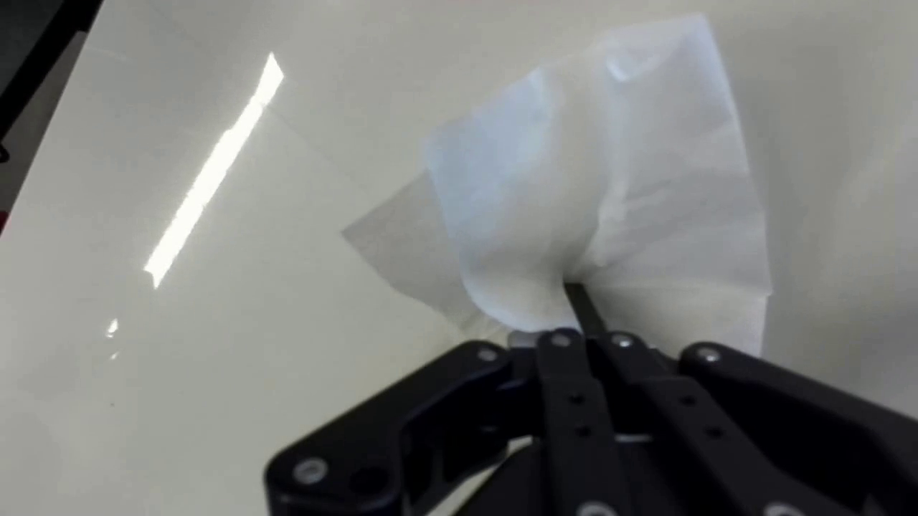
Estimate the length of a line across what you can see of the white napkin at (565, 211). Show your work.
Physical span ≈ 12.7 cm
Edge pixels: (357, 248), (750, 180)
Apparent span = √((750 - 357)² + (248 - 180)²) = 399 px
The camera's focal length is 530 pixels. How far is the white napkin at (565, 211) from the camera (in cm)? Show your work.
Distance = focal length × physical span / apparent span = 530 × 12.7 / 399 = 16.9 cm
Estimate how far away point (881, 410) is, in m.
0.101
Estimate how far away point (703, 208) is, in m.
0.157
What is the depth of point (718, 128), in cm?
15.1
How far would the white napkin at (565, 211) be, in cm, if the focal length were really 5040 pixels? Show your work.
Distance = focal length × physical span / apparent span = 5040 × 12.7 / 399 = 160.4 cm
